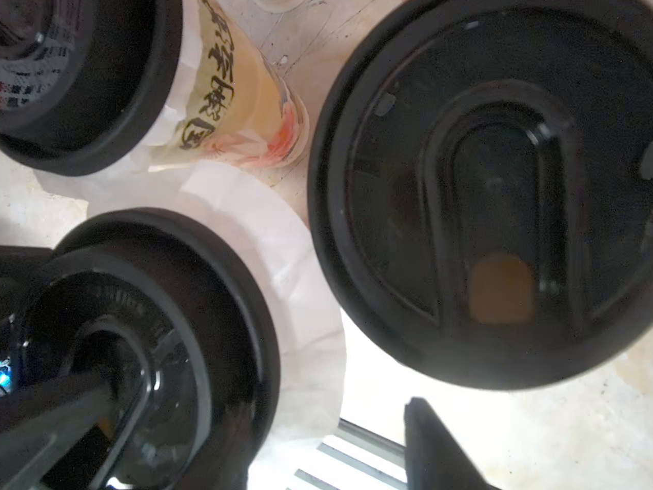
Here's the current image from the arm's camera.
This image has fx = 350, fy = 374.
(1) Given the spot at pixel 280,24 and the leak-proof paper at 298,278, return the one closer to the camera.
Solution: The leak-proof paper at 298,278.
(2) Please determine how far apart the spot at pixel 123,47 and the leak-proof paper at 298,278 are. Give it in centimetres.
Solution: About 7.8 cm.
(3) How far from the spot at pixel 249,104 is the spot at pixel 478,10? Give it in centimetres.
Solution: About 11.6 cm.
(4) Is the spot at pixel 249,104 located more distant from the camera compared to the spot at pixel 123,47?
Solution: Yes.
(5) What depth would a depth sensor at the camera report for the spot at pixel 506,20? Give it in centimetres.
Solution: About 6.8 cm.
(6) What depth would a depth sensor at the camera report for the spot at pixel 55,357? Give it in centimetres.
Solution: About 10.7 cm.
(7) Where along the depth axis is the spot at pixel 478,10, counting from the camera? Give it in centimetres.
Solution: About 6.8 cm.
